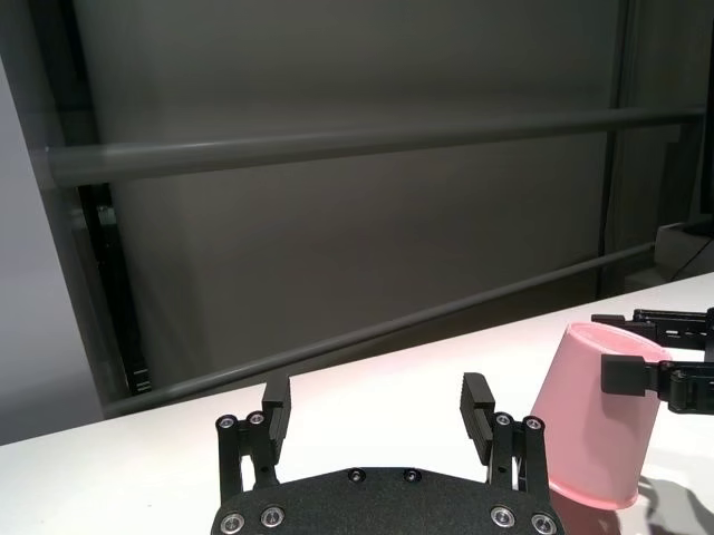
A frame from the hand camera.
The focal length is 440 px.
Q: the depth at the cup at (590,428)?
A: The cup at (590,428) sits about 22.3 centimetres away.
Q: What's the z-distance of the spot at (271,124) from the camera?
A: I'd estimate 83.0 centimetres.
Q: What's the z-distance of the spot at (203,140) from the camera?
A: Estimated at 58.6 centimetres.
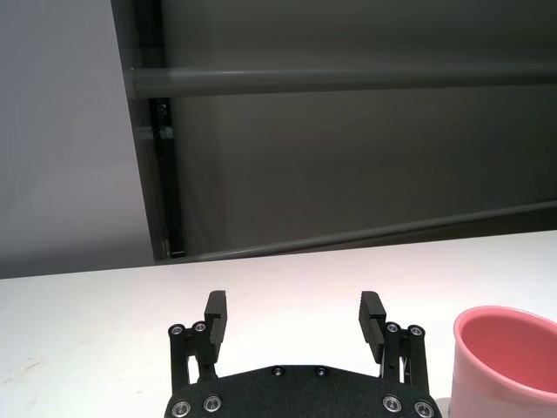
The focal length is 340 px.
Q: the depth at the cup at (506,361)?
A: The cup at (506,361) sits about 21.1 centimetres away.
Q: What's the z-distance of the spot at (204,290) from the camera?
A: I'd estimate 38.6 centimetres.
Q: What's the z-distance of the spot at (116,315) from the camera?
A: Estimated at 34.5 centimetres.
